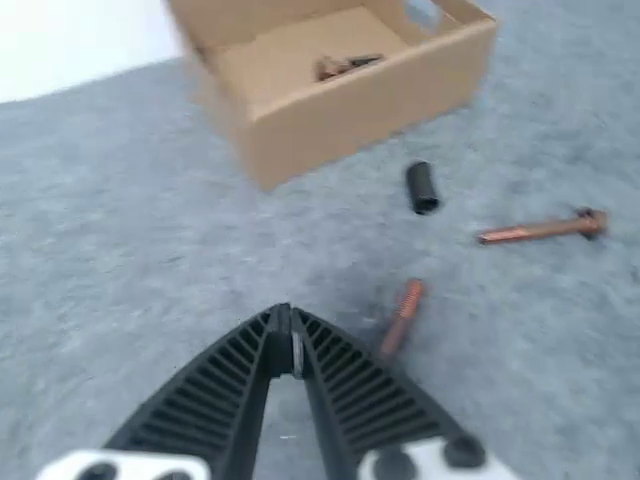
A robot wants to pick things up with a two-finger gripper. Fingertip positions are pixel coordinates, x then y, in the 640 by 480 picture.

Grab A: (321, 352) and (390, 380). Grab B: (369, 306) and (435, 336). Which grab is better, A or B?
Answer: B

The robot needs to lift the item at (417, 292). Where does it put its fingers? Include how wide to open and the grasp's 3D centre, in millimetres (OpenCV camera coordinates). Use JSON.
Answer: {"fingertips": [[376, 306], [430, 331]], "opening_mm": 33, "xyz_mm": [49, 46, 263]}

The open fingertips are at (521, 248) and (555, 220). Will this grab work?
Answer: No

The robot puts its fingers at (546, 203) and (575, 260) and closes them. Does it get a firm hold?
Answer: Yes

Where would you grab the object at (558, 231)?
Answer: [[530, 213], [547, 256]]

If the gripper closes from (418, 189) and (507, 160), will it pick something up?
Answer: No

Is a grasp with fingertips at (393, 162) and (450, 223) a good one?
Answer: Yes

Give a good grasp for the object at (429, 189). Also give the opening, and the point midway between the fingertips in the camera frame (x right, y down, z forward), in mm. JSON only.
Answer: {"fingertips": [[391, 195], [448, 187]], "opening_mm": 40, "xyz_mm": [71, -34, 313]}

